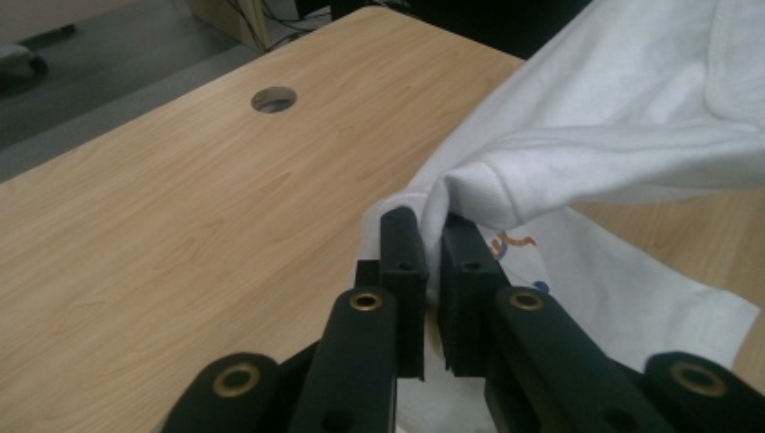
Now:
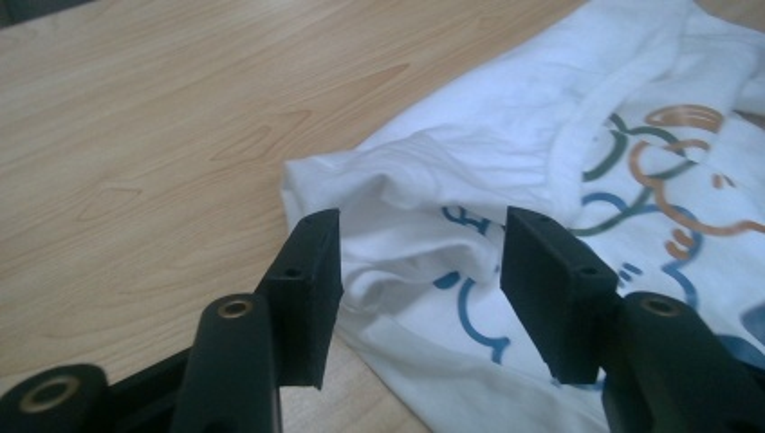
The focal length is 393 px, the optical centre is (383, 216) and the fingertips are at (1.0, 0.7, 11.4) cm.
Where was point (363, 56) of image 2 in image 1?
[258, 173]
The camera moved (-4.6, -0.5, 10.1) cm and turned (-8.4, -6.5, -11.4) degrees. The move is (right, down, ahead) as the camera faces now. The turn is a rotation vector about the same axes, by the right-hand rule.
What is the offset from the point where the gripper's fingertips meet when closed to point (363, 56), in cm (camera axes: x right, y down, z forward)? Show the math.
In image 1: (258, 173)
Lens distortion: small
With the camera's turn undone = (258, 173) rotated by (8.4, 6.5, 11.4) degrees = (319, 96)
Shift in x = 319 − 363 = -44 px
Pixels from centre = 319 − 383 = -64 px
Depth = (focal length × move right − pixels from centre × move ahead) ÷ shift = (393 × (-4.6) − (-64) × 10.1) ÷ (-44) = (-1807.8 − (-646.4)) ÷ (-44) = -1161.4 ÷ (-44) = 26.4 cm
Right of the camera = (x − centre x) × depth ÷ focal length = (363 − 383) × 26.4 ÷ 393 = -1.3 cm
Down from the camera = (y − centre y) × depth ÷ focal length = (56 − 216) × 26.4 ÷ 393 = -10.7 cm
From the fingertips = (right, down, depth) − fingertips = (-1.3, -10.7, 26.4) − (1.0, 0.7, 11.4) = (-2.3, -11.4, 15.0) cm
Would closing now pinch that exact spot? no
